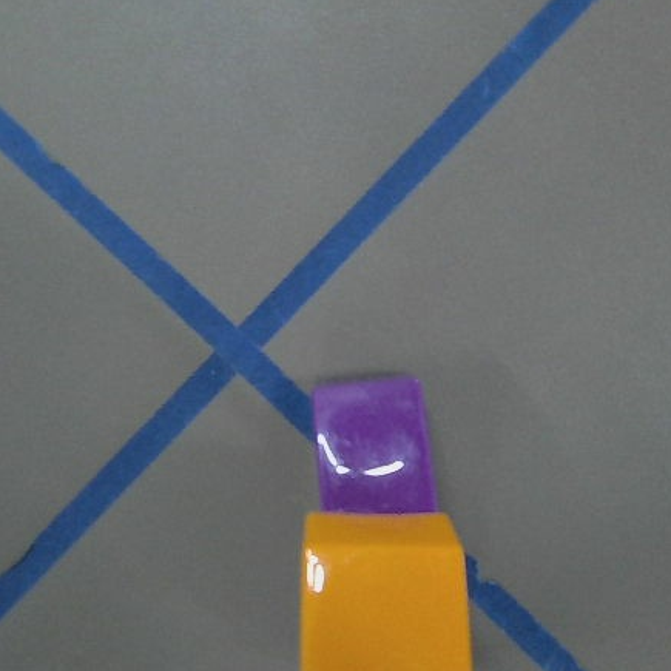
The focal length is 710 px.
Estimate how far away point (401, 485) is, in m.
0.193
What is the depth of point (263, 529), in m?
0.221
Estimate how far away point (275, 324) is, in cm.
21.9
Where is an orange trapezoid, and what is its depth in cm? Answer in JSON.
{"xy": [383, 617], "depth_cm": 14.1}
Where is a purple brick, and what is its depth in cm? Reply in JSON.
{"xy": [374, 446], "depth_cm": 19.5}
